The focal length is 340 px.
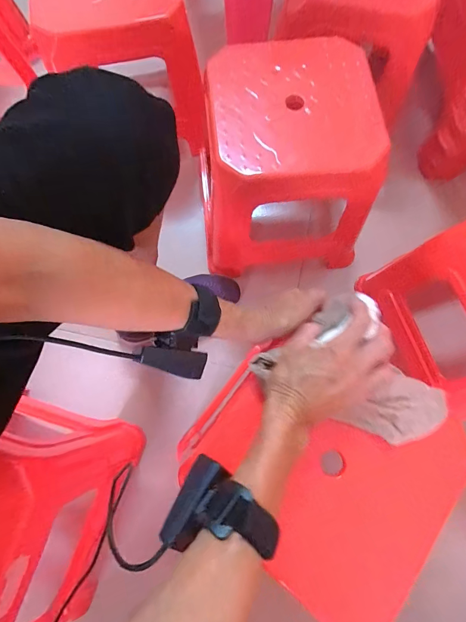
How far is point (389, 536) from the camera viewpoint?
1.082ft

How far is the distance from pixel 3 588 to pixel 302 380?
35.2 centimetres

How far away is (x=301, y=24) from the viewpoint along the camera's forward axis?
55.9 centimetres

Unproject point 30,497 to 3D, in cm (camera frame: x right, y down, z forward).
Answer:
(-21.7, 19.9, 36.2)

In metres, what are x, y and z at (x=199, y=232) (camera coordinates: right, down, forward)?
(-0.082, -0.195, 0.841)

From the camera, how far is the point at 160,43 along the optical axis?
555mm

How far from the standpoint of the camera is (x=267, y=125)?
0.48m

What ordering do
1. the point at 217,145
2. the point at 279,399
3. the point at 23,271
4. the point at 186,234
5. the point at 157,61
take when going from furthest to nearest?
the point at 186,234 → the point at 157,61 → the point at 217,145 → the point at 279,399 → the point at 23,271

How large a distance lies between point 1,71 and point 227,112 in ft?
1.84

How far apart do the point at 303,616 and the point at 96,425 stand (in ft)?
1.55

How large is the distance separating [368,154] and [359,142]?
0.03m

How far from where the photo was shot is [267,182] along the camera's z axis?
0.47m

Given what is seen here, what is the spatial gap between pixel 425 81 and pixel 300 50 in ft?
1.19

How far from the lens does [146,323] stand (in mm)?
299

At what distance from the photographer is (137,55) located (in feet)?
1.84

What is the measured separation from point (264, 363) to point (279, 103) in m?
0.39

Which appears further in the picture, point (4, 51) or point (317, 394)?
point (4, 51)

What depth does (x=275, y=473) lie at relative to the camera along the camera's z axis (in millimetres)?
265

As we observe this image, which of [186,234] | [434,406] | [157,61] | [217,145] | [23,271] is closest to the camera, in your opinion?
[23,271]

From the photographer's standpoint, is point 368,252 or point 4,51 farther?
point 368,252

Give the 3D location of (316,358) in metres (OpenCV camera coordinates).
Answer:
(0.077, 0.044, 0.312)

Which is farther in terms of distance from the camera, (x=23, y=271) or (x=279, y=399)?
(x=279, y=399)

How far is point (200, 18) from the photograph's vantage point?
3.325ft
